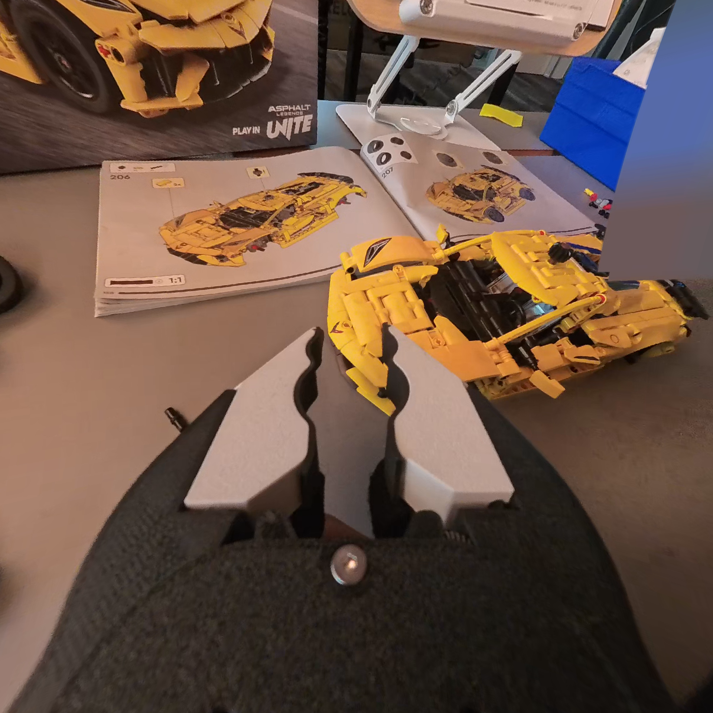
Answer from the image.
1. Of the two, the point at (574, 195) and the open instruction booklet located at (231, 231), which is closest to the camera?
Pretty sure it's the open instruction booklet located at (231, 231).
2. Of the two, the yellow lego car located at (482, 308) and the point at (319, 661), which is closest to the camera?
Pretty sure it's the point at (319, 661).
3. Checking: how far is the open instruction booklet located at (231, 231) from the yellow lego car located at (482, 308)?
Around 215 millimeters.
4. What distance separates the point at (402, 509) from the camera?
The point at (402, 509) sits about 161 millimeters away.
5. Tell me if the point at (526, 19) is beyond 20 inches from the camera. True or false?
false
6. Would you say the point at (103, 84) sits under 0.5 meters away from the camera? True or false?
true
